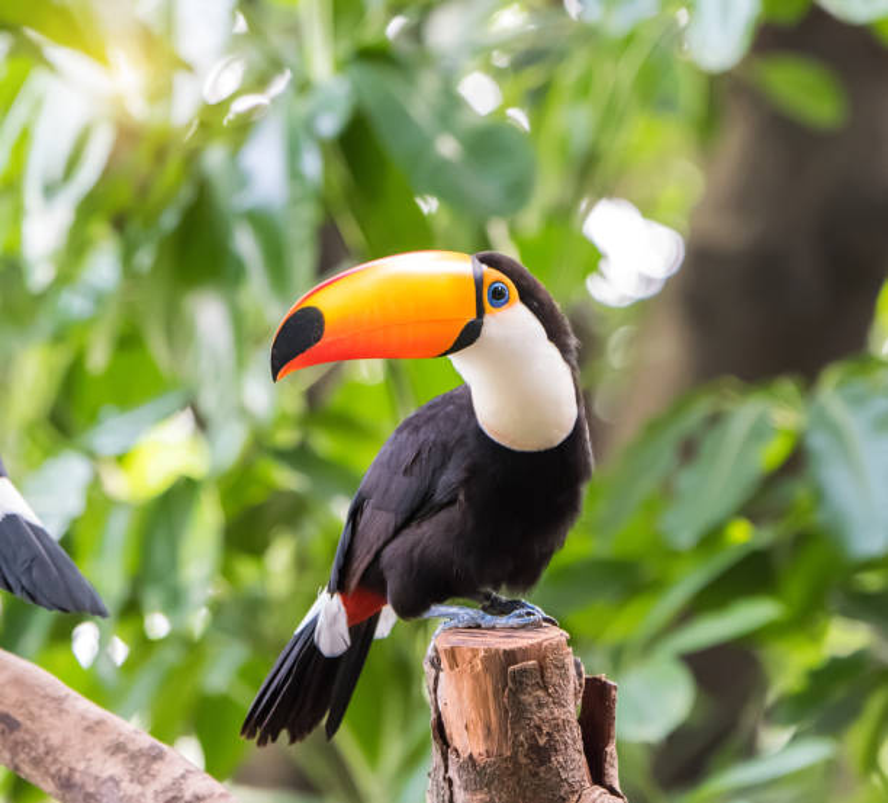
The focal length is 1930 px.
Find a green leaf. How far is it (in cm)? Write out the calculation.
Location: (446, 141)
Endpoints: (351, 70), (525, 201)
Size in pixels = √((525 - 351)² + (201 - 70)²) = 218 px
Actual size ≈ 25.9 cm
Depth = focal length × actual size / size in pixels = 1930 × 25.9 / 218 = 229.3 cm
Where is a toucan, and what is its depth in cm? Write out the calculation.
Location: (437, 465)
Endpoints: (328, 735), (502, 256)
Size in pixels = √((502 - 328)² + (735 - 256)²) = 510 px
Actual size ≈ 40.4 cm
Depth = focal length × actual size / size in pixels = 1930 × 40.4 / 510 = 152.9 cm
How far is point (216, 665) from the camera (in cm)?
242.7
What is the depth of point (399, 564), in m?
1.528
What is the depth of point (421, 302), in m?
1.450
